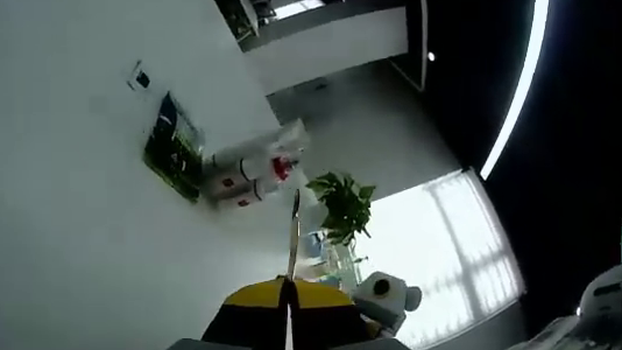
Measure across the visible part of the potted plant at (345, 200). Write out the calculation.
True size ~ 30.7 cm
Opposite edges: (337, 176), (357, 232)
Apparent size = sqrt((357 - 337)**2 + (232 - 176)**2) = 59 px
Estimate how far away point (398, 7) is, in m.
2.244
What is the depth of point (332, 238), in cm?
130.7
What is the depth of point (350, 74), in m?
3.693
